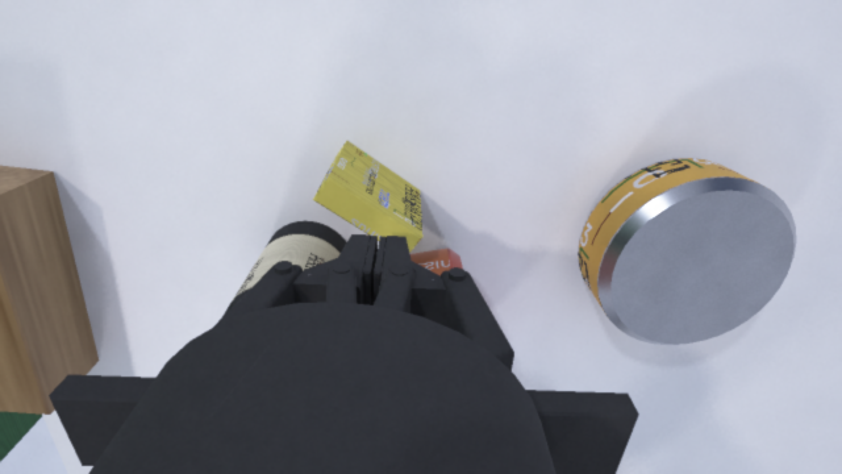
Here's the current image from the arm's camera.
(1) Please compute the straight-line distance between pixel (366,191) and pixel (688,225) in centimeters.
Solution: 13.1
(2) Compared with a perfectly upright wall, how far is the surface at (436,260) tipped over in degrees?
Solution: 5
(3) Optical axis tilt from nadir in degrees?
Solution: 27
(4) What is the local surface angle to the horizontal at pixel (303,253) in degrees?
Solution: 90
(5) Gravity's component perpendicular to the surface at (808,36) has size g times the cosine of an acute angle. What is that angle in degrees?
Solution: 0
